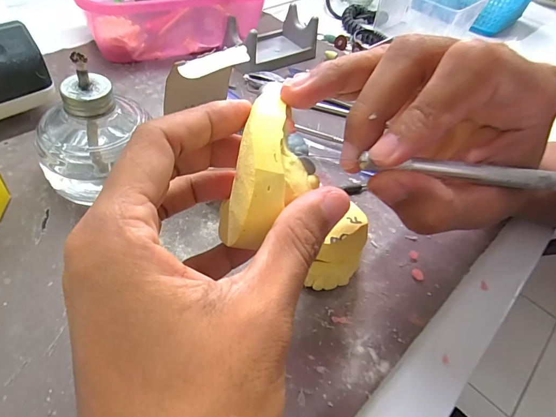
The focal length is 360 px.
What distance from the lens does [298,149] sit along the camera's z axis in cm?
14.0

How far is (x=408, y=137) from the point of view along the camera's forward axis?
0.13m

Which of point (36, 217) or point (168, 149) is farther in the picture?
point (36, 217)

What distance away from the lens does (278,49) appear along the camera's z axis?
0.40 m

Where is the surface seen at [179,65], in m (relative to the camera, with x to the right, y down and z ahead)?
(-0.055, -0.079, 0.192)

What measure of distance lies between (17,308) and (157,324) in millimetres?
133

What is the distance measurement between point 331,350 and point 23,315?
0.16 metres

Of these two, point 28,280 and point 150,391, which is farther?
point 28,280

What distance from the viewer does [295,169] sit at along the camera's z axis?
0.451 ft

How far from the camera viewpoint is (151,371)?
9.1 centimetres

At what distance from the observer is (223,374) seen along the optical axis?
0.311 ft

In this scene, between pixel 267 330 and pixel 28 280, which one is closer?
pixel 267 330

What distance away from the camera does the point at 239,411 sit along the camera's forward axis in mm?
93

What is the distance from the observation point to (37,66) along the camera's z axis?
0.24 meters

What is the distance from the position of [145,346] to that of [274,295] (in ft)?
0.13

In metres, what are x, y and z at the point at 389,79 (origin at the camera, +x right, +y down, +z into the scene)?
(0.041, -0.049, 0.141)

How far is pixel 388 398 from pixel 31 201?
23.8 centimetres

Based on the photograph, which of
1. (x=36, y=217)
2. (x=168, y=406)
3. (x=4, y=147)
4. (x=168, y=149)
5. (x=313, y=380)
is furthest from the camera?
(x=4, y=147)

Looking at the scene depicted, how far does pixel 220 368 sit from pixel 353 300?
0.14 m

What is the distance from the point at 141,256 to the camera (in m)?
0.10

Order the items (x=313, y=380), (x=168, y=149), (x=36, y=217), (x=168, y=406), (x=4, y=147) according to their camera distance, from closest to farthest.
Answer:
(x=168, y=406) → (x=168, y=149) → (x=313, y=380) → (x=36, y=217) → (x=4, y=147)

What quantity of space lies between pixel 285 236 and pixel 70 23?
16.02 inches

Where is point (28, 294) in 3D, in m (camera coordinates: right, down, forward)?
(-0.134, 0.046, 0.182)
